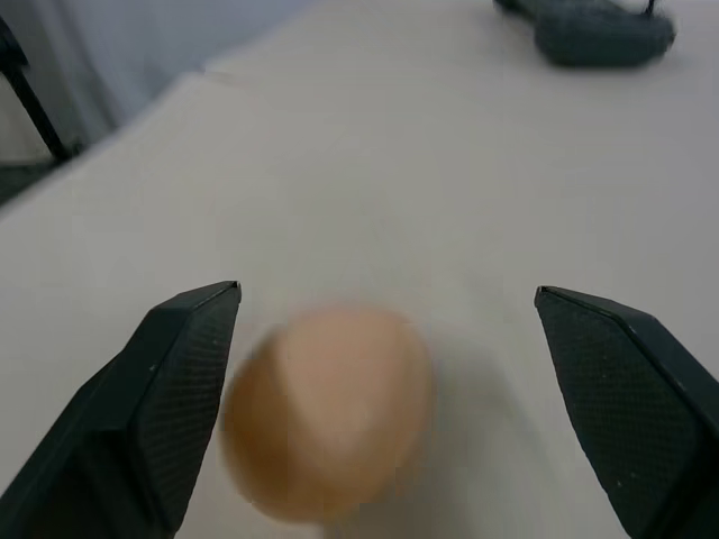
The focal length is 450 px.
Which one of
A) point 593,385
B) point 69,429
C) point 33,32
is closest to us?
point 69,429

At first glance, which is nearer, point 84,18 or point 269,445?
point 269,445

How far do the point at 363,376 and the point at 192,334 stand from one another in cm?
3.5

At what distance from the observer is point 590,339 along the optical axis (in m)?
0.080

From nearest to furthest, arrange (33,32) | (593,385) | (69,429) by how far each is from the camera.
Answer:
1. (69,429)
2. (593,385)
3. (33,32)

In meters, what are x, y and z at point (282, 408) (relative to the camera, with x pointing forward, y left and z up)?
(0.088, 0.015, -0.027)

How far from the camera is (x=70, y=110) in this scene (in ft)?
2.892

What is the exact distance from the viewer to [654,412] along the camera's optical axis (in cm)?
6.3

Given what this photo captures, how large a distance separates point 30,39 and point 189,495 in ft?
3.568

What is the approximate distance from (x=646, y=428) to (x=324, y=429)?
53 mm

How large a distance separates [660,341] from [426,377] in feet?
0.146

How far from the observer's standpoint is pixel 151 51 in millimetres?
890

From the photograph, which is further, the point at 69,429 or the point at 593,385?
the point at 593,385

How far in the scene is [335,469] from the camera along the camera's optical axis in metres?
0.081

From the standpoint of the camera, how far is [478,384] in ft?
0.362

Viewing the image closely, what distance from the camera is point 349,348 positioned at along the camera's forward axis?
0.312 feet

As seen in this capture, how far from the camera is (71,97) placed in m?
0.878

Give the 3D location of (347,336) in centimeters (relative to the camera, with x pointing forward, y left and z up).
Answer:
(9.7, 0.3, -1.4)

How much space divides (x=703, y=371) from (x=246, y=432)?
8.0 cm

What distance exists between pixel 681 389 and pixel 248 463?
7.5 cm

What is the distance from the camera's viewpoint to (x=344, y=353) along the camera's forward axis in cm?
9.4

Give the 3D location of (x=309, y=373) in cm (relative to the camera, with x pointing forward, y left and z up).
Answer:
(9.2, 1.0, -2.1)

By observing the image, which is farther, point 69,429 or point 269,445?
point 269,445
